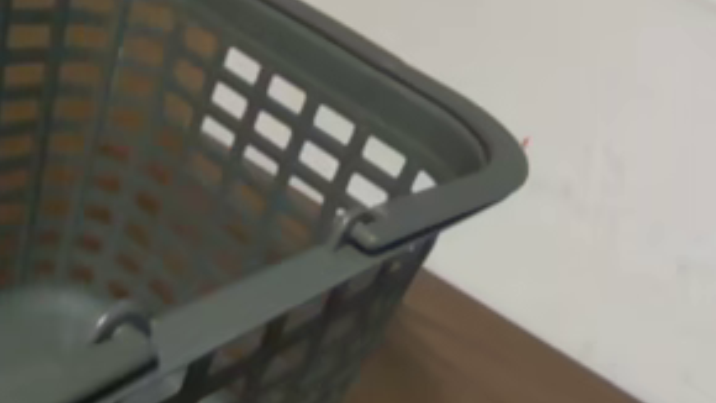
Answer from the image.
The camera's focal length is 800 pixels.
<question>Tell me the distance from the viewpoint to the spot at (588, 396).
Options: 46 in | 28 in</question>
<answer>28 in</answer>
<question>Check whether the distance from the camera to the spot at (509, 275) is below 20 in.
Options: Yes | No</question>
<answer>No</answer>
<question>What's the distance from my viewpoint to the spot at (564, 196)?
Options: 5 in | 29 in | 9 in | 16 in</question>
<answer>29 in</answer>
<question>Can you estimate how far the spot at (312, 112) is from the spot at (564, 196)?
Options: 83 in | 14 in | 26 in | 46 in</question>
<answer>14 in</answer>
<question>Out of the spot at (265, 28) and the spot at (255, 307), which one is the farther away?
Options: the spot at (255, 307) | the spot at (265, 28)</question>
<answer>the spot at (265, 28)</answer>
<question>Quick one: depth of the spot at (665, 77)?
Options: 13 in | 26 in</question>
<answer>26 in</answer>
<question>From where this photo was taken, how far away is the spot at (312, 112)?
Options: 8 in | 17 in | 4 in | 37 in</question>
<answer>17 in</answer>
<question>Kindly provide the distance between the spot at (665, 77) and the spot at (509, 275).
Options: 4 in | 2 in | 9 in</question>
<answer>9 in</answer>
